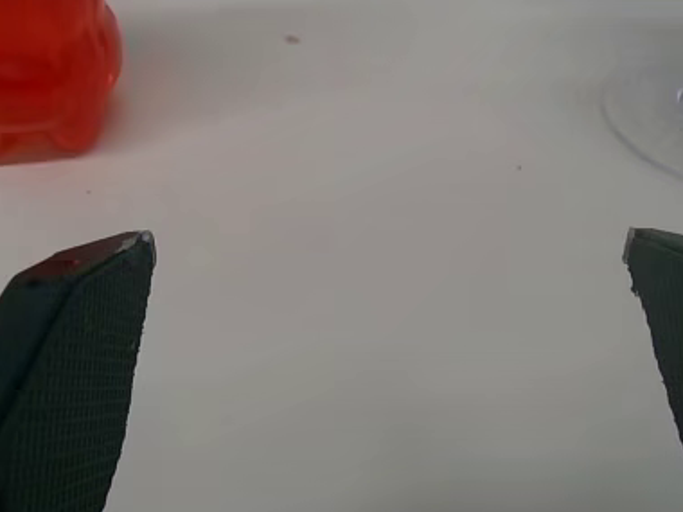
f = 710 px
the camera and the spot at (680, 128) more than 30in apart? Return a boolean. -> False
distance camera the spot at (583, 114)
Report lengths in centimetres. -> 26.3cm
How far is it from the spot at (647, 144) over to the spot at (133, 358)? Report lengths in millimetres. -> 219mm
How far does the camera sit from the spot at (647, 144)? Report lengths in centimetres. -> 25.6cm
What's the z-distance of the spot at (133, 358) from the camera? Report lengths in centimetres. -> 9.7cm
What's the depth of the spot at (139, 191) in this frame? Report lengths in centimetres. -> 21.0cm
